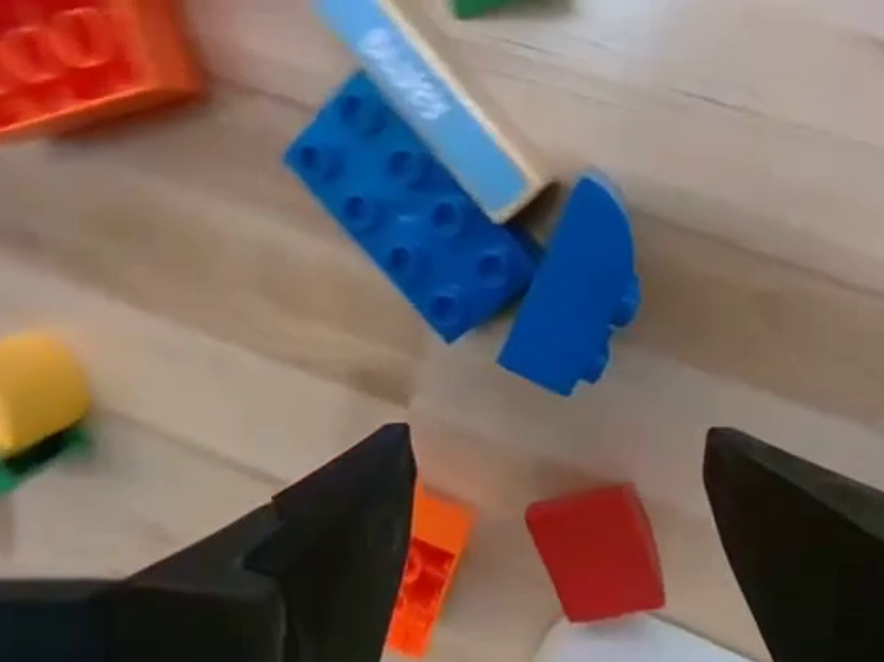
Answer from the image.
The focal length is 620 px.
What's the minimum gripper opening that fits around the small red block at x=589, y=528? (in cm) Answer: 3.1
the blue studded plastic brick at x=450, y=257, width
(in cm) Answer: 2.9
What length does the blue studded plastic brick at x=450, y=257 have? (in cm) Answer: 6.4
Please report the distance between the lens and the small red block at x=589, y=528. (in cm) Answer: 17.5
